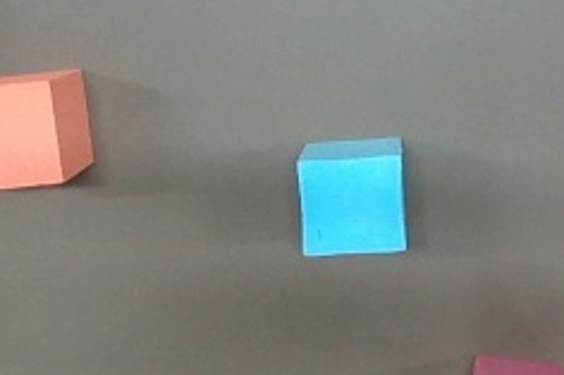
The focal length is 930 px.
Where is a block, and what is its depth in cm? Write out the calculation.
Pixel: (22, 125)
Endpoints: (16, 75), (30, 186)
Size in pixels = sqrt((30 - 16)^2 + (186 - 75)^2) = 112 px
Real size ≈ 6.6 cm
Distance = focal length * real size / size in pixels = 930 * 6.6 / 112 = 54.8 cm
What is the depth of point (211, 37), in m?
0.59
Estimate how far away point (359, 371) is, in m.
0.63
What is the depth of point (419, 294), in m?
0.62
